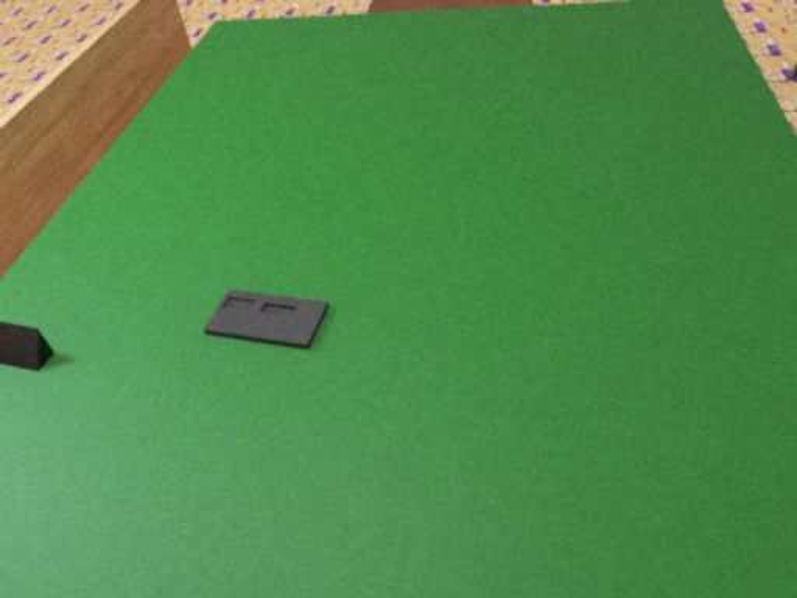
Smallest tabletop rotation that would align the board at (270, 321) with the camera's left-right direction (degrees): 16
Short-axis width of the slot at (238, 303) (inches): 0.8
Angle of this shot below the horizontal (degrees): 44
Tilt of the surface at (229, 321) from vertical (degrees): 90
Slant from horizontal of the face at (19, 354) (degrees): 55
